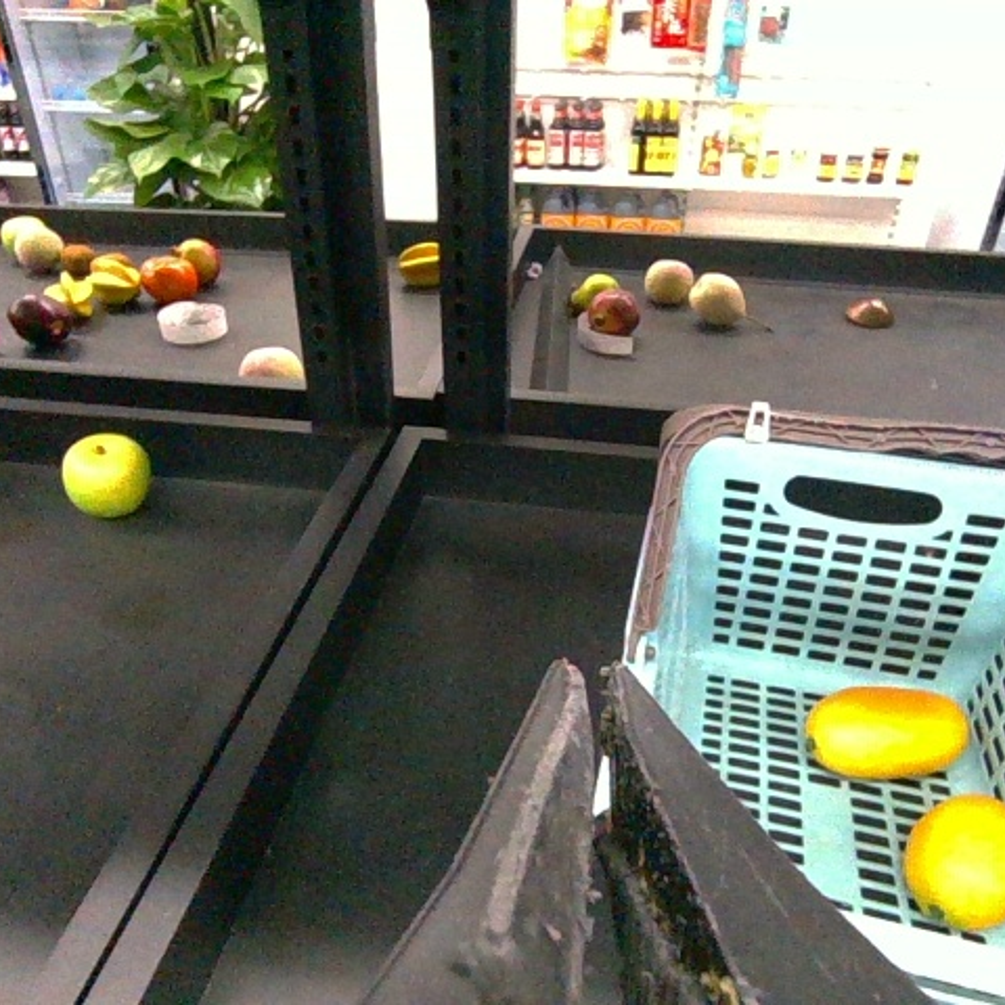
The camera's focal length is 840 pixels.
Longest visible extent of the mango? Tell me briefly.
Somewhere around 0.106 m.
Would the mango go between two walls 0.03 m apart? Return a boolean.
false
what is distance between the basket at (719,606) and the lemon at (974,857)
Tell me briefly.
Around 0.245 m, point to point.
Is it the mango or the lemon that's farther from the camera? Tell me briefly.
The mango lies farther out.
